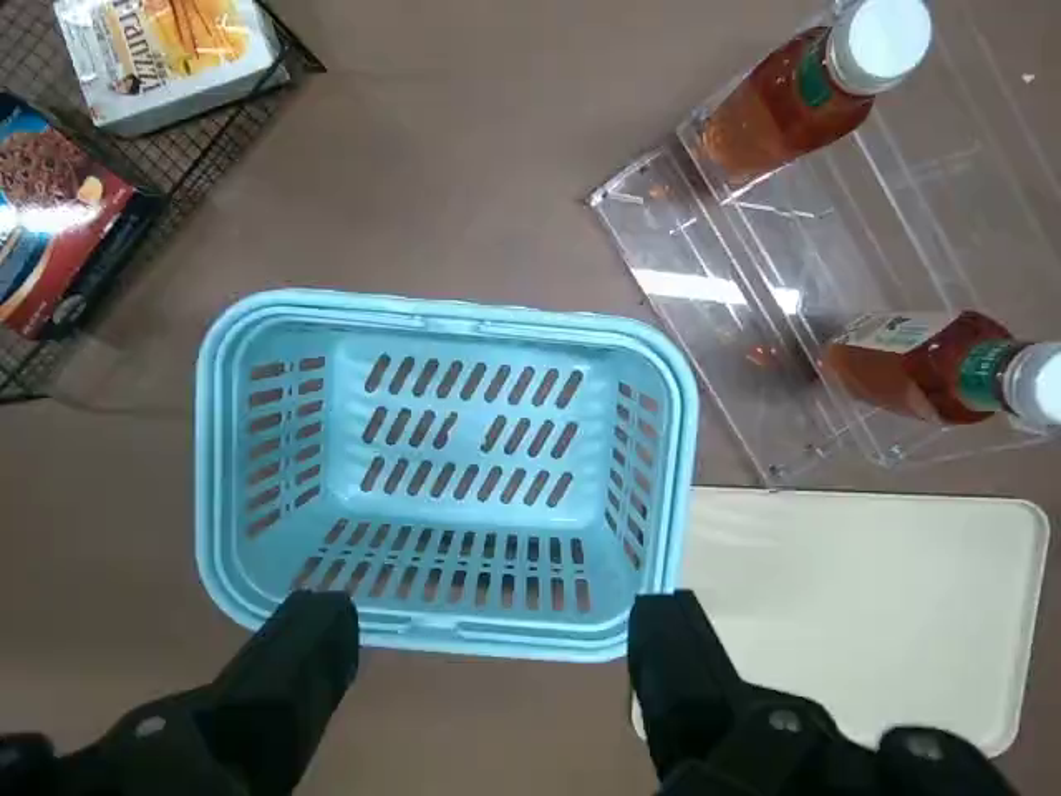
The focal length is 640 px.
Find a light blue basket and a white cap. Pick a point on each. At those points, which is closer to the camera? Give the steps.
Light blue basket: at (469, 468), depth ~ 59.6 cm
White cap: at (879, 42), depth ~ 28.5 cm
Depths: 28.5 < 59.6
Closer: white cap
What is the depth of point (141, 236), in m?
0.55
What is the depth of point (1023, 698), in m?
0.63
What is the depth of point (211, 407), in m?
0.41
